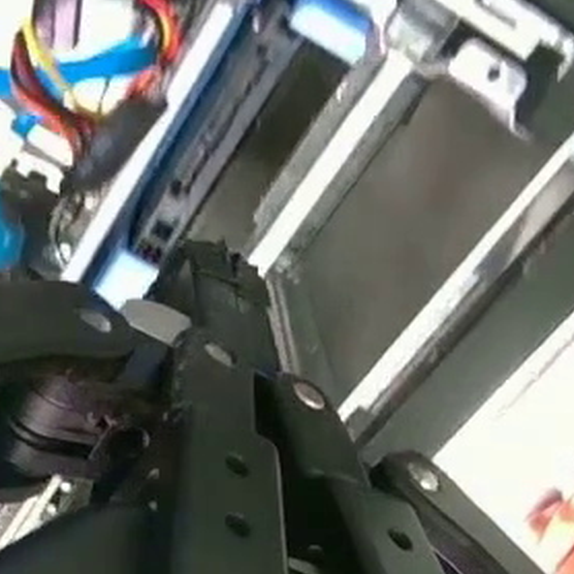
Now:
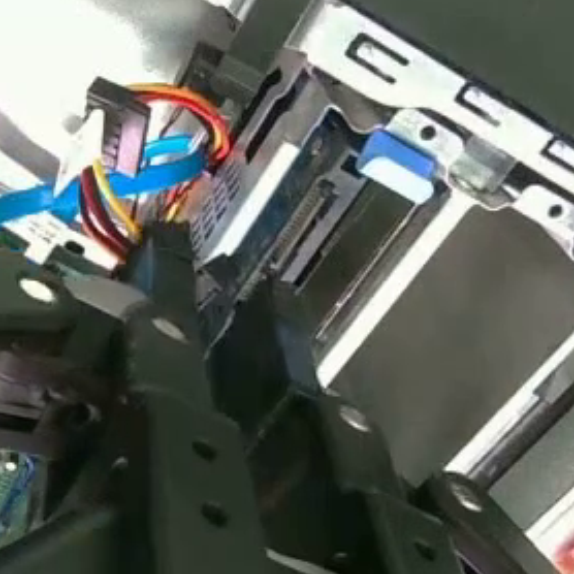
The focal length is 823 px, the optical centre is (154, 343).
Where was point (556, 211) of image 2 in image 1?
[493, 74]
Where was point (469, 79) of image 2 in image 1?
out of view
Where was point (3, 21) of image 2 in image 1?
out of view
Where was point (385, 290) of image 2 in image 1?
[322, 163]
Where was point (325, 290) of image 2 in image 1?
[259, 165]
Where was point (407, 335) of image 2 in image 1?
[367, 257]
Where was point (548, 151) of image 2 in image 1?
out of view
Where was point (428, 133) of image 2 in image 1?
out of view
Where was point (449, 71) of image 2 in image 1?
out of view
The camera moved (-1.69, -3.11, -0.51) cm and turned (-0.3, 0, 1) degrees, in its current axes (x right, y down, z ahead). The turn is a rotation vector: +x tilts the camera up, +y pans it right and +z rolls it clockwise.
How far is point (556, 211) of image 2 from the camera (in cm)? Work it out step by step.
Match in image 1: (493, 74)
Lens distortion: small
Corrected for the turn = (493, 74) rotated by (0.3, 0, -1) degrees = (489, 63)
Disparity in y = 63 − 211 = -148 px
Pixels from centre = 63 − 343 = -280 px
Depth = (focal length × move down − pixels from centre × move ahead) ÷ disparity = (823 × (-3.11) − (-280) × (-0.51)) ÷ (-148) = (-2559.53 − 142.8) ÷ (-148) = -2702.33 ÷ (-148) = 18.3 cm
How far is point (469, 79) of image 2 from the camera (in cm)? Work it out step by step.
Match in image 1: out of view, so can't triangulate
Depth ≈ 15.6 cm
